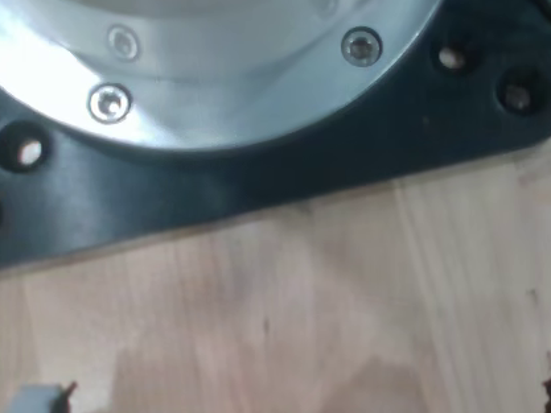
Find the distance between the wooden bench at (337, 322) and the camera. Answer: 17.5 cm
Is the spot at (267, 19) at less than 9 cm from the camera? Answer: nope
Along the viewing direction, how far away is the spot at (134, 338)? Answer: 17.6 cm
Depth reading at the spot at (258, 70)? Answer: 16.6 cm
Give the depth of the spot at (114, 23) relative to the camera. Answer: 16.0 cm
